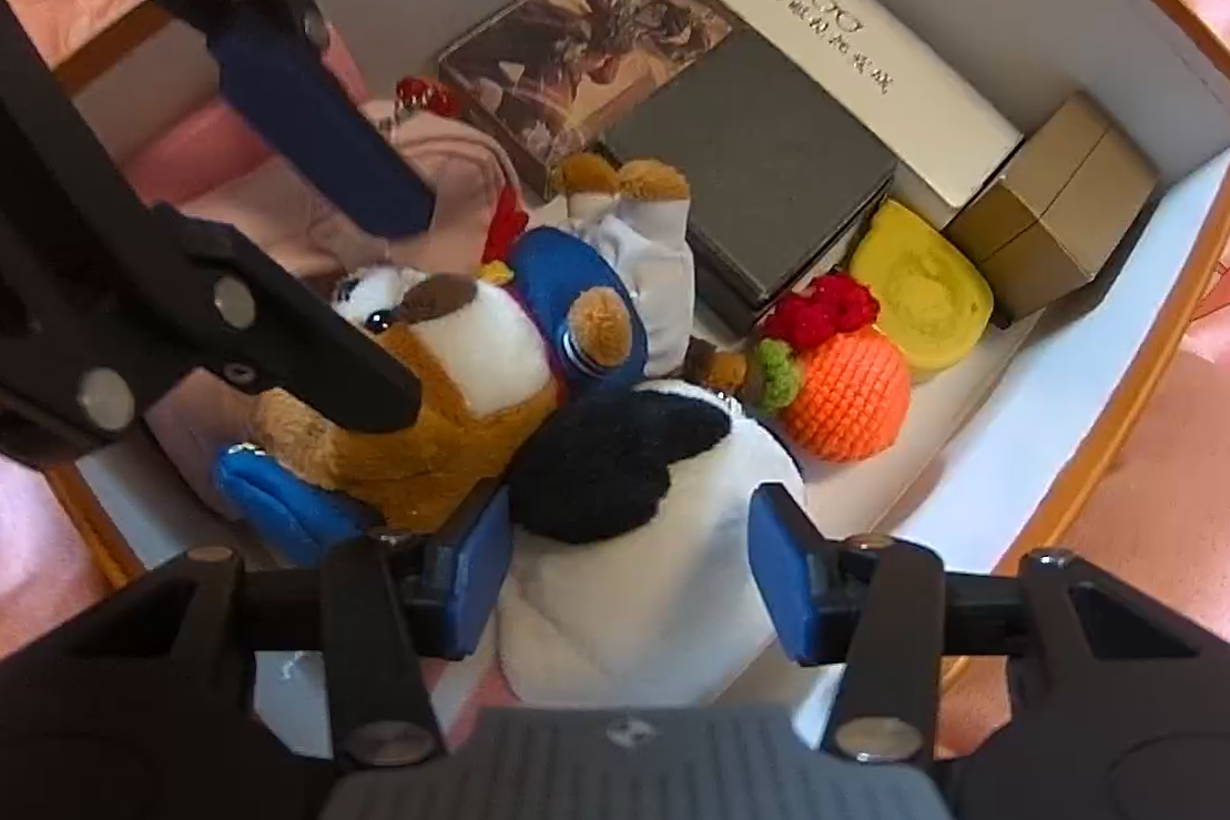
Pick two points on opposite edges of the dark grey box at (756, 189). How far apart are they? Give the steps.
Real span ≈ 8.0 cm
Opposite edges: (661, 88), (820, 257)
Span in the image = sqrt((820 - 661)^2 + (257 - 88)^2) = 232 px
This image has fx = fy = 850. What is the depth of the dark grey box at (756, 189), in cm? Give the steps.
Distance = focal length * real span / span in the image = 850 * 8.0 / 232 = 29.3 cm
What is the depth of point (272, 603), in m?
0.082
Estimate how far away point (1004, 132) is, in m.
0.303
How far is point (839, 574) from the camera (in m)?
0.096
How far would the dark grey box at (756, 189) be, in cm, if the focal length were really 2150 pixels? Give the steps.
Distance = focal length * real span / span in the image = 2150 * 8.0 / 232 = 74.1 cm
